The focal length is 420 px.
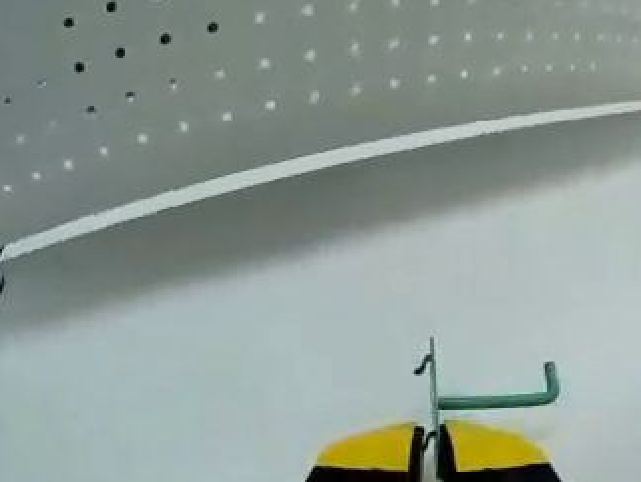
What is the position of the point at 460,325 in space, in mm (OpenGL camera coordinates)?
(58, -36, -168)

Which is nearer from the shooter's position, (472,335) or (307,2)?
(472,335)

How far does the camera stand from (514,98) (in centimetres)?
27.2

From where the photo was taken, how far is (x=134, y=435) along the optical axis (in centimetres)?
14.8

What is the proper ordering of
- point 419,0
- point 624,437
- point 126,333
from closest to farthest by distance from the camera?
point 624,437, point 126,333, point 419,0

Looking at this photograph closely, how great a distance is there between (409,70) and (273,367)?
7.38 inches

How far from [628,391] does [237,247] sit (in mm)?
198

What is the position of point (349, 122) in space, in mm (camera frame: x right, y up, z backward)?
(16, 73, -255)

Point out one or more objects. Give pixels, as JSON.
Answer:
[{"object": "green wire hook", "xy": [494, 401]}]

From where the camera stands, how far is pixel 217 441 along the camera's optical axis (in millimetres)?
144

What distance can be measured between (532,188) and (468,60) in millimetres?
94

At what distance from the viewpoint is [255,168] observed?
25.9 cm

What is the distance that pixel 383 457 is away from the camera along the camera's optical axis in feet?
0.29

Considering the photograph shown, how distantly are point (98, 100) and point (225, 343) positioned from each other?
148 millimetres

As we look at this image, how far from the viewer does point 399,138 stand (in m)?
0.27

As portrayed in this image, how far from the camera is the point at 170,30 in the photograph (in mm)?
192

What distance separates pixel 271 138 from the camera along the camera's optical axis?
249 millimetres

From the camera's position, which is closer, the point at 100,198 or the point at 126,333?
the point at 126,333
